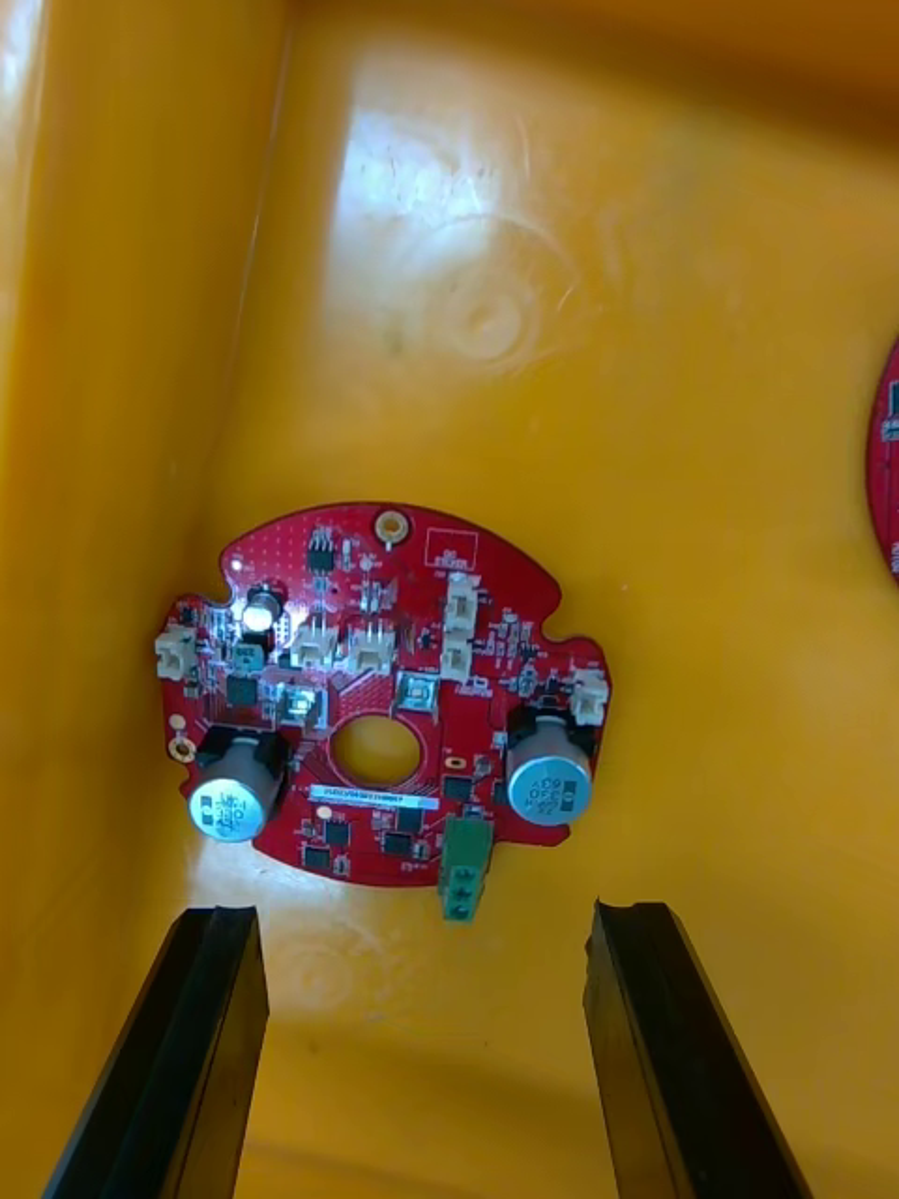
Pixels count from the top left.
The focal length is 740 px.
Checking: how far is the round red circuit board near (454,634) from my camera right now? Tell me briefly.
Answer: Close to 14.0 cm.
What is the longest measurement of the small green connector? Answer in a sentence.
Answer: I'd put the small green connector at 2.1 cm.
